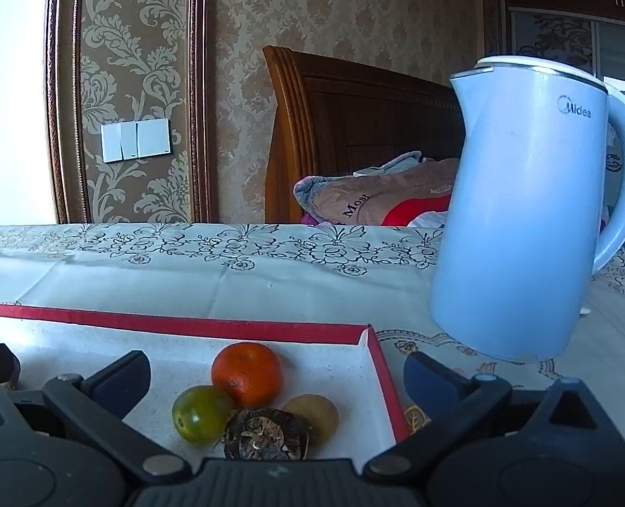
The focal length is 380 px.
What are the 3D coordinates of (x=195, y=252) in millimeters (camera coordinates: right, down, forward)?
(-137, -1, 443)

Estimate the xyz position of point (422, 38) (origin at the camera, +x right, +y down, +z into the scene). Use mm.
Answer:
(580, -1081, 1686)

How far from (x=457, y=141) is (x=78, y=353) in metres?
2.10

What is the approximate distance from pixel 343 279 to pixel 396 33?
5.103 ft

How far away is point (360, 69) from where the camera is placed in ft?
4.40

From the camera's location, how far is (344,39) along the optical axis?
1306mm

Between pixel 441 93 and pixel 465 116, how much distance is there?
5.891 feet

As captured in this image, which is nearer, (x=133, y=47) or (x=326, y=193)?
(x=133, y=47)

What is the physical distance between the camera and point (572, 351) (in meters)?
0.28

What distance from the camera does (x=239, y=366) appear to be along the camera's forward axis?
21.3cm

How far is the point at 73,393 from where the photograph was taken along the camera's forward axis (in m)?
0.07

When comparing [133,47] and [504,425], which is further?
[133,47]

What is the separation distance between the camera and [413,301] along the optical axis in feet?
1.19

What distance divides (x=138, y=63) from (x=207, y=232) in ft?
1.85

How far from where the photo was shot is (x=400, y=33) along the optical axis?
1.55m

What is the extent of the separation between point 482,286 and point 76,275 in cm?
40.1

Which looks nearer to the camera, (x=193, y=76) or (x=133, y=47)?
(x=133, y=47)

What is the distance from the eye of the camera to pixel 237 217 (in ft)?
3.89

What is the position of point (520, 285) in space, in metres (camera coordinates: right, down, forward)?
(0.161, 0.023, 0.267)

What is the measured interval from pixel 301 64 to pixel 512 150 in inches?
40.25

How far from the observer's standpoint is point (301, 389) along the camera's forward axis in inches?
9.34

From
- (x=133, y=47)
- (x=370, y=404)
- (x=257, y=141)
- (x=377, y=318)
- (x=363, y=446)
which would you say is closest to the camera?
(x=363, y=446)

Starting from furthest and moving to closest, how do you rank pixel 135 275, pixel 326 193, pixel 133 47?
pixel 326 193, pixel 133 47, pixel 135 275
